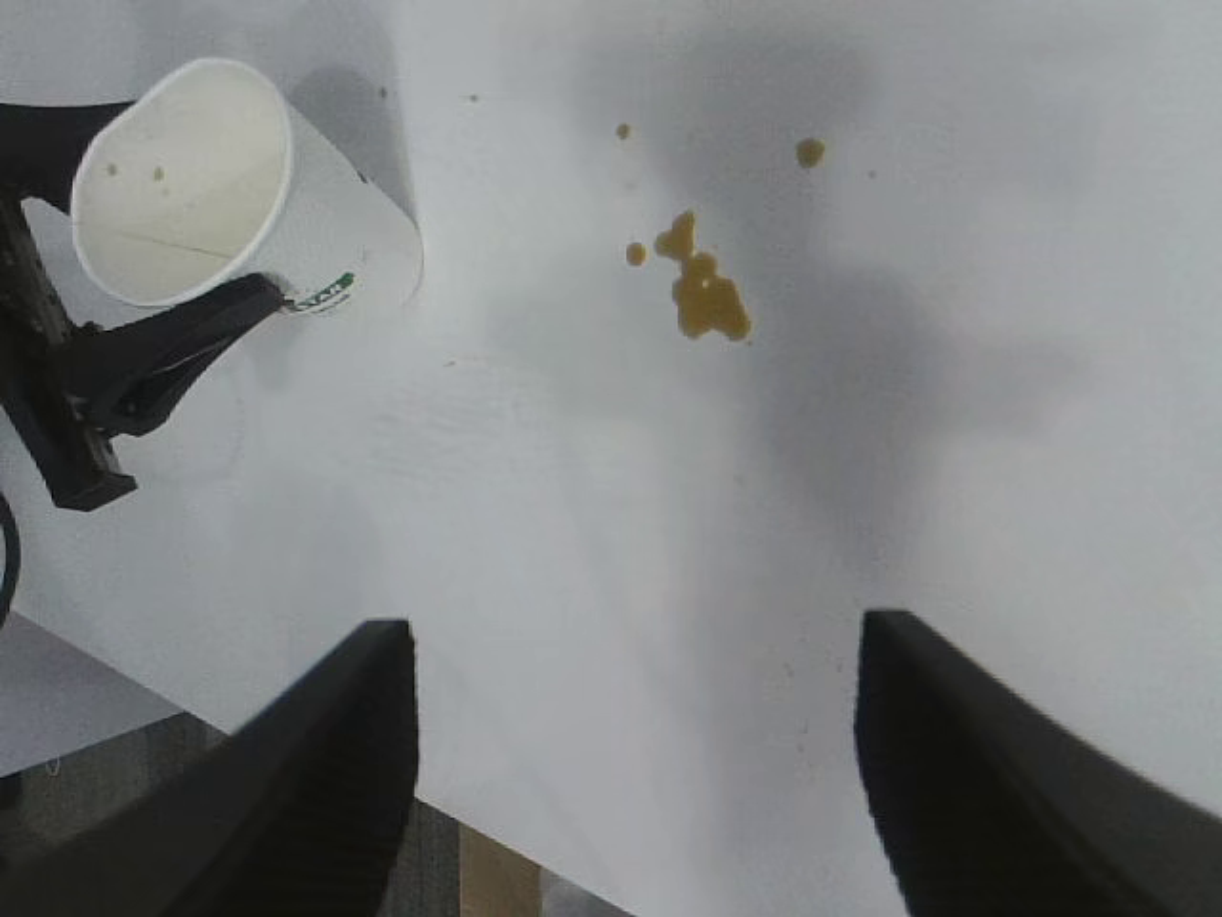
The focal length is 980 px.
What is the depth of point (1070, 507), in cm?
28.5
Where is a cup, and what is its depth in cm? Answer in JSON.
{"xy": [210, 186], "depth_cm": 35.7}
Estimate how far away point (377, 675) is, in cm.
10.4
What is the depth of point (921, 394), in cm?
30.7
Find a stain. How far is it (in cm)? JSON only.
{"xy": [707, 297], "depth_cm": 34.8}
